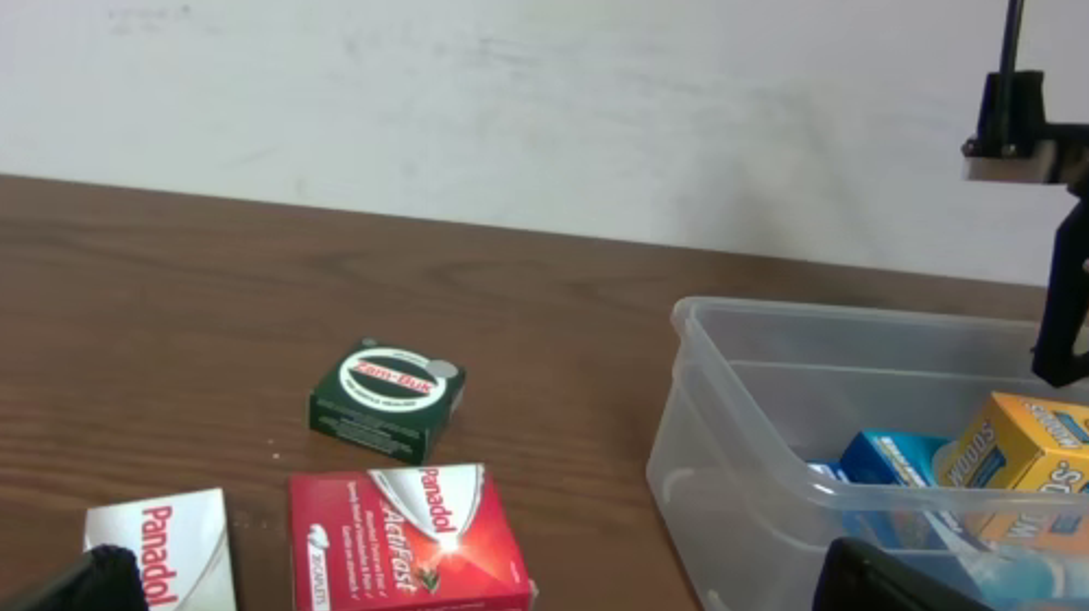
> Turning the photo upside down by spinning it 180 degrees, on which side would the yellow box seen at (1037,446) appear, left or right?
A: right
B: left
B
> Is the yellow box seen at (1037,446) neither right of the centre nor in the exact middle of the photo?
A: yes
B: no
B
